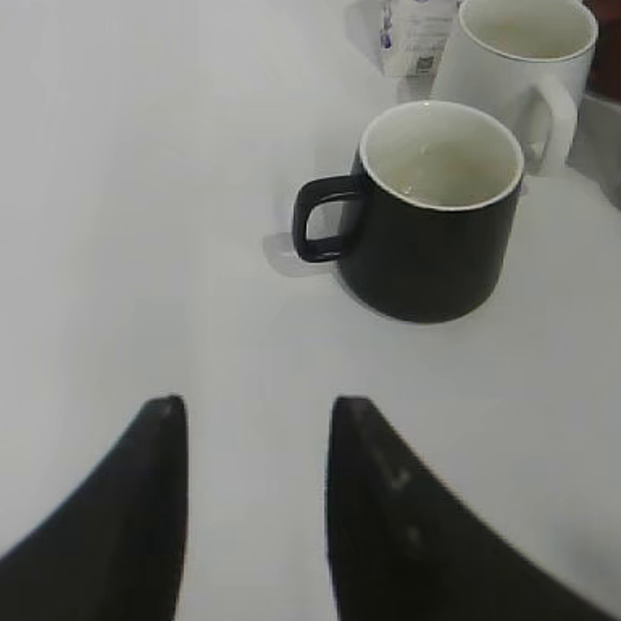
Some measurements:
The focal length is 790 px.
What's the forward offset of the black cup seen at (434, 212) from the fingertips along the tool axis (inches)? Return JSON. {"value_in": 10}
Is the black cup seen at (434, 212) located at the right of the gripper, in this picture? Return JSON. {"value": true}
